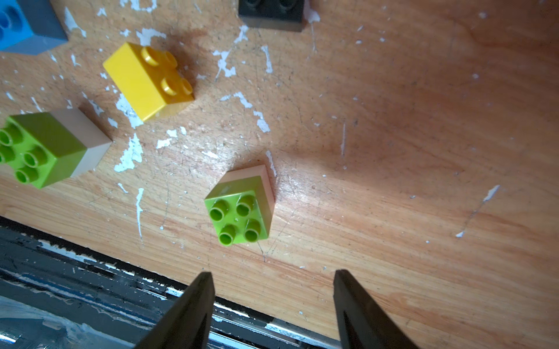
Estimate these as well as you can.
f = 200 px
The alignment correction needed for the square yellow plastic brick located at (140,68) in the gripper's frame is 3 inches to the left and 3 inches up.
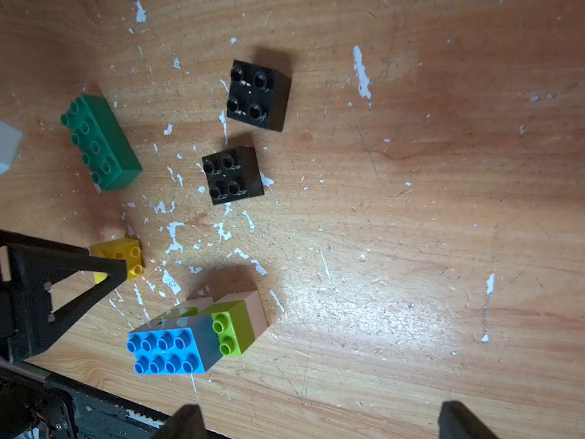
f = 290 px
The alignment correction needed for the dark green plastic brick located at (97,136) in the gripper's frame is 7 inches to the left and 2 inches up.
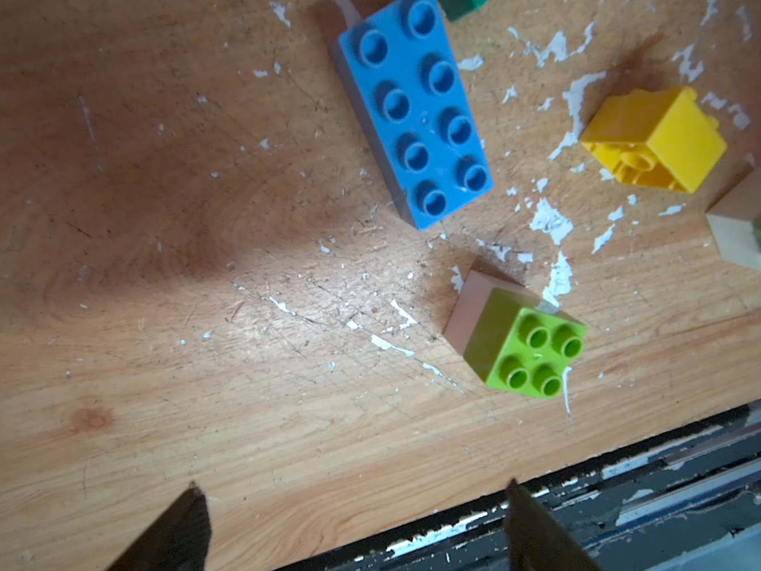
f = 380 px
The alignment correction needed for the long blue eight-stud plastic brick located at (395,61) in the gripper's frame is 1 inch to the right and 4 inches up.
